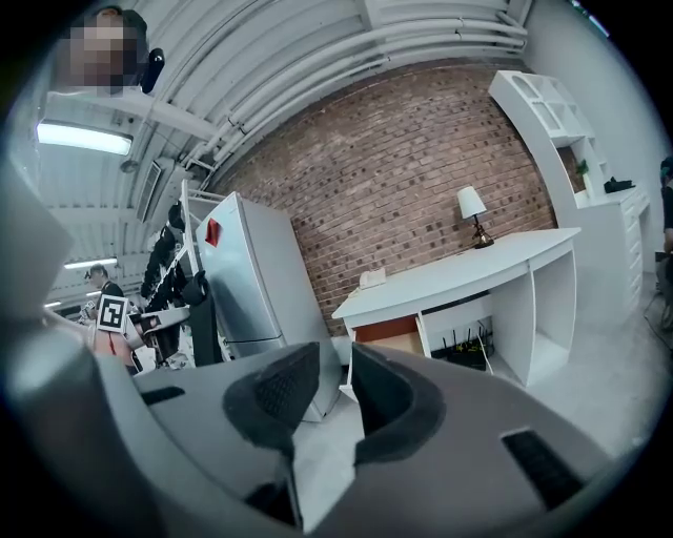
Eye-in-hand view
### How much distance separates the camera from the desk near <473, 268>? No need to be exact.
54 cm

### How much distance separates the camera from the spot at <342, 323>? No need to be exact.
128 cm

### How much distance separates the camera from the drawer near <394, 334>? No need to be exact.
69 cm

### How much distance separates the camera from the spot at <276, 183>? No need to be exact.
135 cm

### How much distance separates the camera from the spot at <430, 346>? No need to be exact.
99 cm

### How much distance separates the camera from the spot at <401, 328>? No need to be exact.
67 cm

